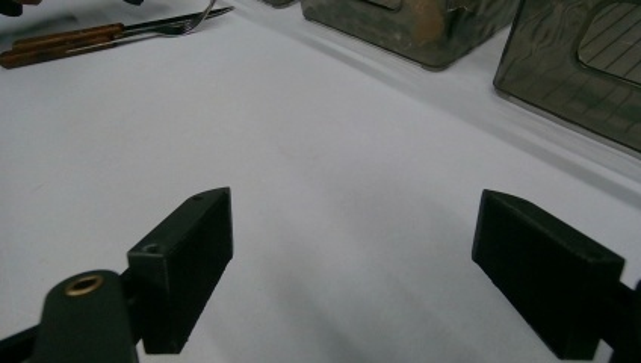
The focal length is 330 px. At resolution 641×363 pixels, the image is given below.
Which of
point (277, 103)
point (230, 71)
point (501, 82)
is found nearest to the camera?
point (501, 82)

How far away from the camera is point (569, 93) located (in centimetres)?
16.4

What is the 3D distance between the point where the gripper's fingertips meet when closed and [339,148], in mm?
76

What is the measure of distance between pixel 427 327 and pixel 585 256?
69 millimetres

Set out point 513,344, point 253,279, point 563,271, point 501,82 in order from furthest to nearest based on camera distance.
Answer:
point 501,82 > point 253,279 > point 513,344 > point 563,271

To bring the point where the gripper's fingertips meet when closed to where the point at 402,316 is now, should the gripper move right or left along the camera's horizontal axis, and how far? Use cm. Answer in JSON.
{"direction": "right", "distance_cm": 2.2}

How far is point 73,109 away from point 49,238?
0.406 feet

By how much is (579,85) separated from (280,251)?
0.538 ft

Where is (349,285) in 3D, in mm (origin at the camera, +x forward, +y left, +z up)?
(133, -12, -42)

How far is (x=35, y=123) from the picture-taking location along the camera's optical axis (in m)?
0.240

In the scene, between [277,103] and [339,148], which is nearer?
[339,148]

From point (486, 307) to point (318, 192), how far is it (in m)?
0.087

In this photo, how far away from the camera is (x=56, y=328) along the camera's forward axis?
0.049 metres

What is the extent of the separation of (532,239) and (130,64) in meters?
0.318

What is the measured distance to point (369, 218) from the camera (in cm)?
15.2

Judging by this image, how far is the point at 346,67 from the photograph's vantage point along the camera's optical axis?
9.30 inches

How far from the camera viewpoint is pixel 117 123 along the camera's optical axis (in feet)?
0.747

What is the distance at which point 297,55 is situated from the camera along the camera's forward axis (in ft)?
0.842

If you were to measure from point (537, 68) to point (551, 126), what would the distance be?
32 millimetres

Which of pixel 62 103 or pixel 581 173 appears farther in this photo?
pixel 62 103

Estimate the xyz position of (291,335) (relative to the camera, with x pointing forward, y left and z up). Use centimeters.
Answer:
(12.3, 1.1, -5.7)

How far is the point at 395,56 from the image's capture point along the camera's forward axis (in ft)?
0.776

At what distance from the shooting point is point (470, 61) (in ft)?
0.733

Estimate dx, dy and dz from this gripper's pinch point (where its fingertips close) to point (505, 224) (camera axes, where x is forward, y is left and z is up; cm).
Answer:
(-2.8, -3.9, -0.4)

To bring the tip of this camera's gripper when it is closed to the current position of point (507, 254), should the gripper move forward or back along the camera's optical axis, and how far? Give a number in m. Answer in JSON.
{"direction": "back", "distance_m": 0.029}

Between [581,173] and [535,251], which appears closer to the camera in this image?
[535,251]

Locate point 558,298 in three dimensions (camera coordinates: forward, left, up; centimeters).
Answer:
(6.8, -5.0, -2.5)
